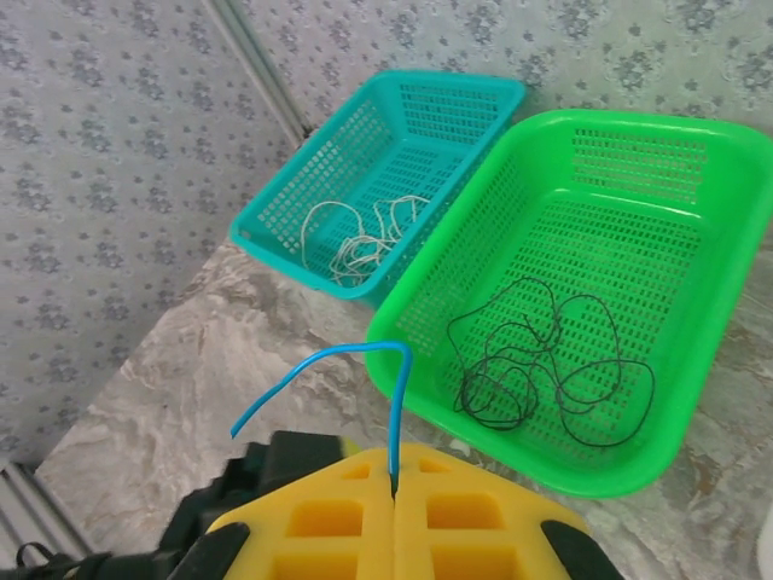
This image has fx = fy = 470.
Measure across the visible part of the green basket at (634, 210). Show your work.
Physical size ≈ 26.0 cm
Edges: (441, 221), (720, 337)
Size in pixels = √((720 - 441)² + (337 - 221)²) = 302 px
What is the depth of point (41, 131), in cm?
61.0
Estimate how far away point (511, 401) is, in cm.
45.5
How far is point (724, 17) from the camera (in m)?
0.439
